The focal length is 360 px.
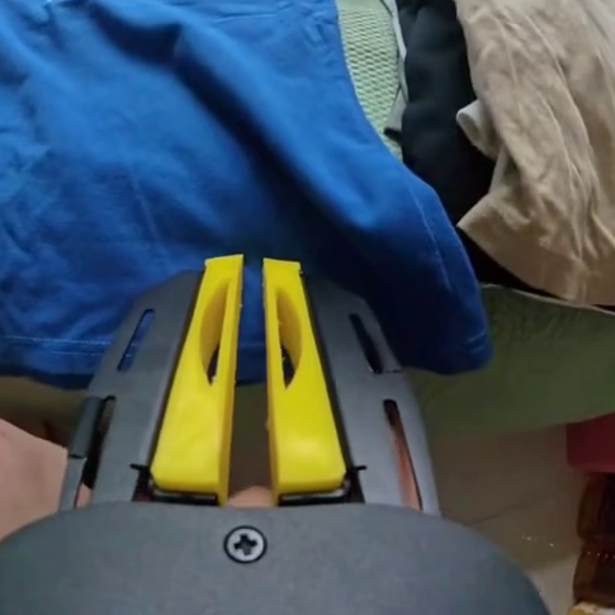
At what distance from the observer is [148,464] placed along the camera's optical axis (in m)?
0.060

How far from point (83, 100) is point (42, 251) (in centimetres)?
10.0

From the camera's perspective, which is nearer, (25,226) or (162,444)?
(162,444)

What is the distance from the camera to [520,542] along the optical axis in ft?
2.156

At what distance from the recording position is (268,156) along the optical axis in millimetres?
174

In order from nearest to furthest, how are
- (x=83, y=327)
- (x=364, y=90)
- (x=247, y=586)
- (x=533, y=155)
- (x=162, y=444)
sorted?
(x=247, y=586), (x=162, y=444), (x=533, y=155), (x=83, y=327), (x=364, y=90)

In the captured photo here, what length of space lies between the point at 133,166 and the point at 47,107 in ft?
0.273

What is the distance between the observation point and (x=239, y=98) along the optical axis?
0.578 ft

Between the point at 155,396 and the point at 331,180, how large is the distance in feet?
0.424

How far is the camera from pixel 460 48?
0.525 feet

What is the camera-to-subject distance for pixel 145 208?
15.7 cm

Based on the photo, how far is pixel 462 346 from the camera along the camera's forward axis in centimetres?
15.3

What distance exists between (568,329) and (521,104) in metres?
0.153

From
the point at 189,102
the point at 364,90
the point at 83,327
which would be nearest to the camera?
the point at 83,327

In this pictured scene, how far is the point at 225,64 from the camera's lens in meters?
0.180

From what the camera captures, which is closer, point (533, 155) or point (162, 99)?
point (533, 155)

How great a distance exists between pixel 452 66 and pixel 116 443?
21.9 centimetres

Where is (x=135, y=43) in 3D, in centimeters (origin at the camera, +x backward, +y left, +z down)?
(-18.2, 11.3, -18.1)

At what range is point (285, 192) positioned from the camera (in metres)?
0.172

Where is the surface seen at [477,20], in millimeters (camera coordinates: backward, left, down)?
(-129, -89, -134)

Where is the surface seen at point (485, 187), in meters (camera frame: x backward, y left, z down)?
(-0.148, -0.083, -0.053)

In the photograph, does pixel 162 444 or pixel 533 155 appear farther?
pixel 533 155

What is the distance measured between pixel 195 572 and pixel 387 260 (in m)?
0.133
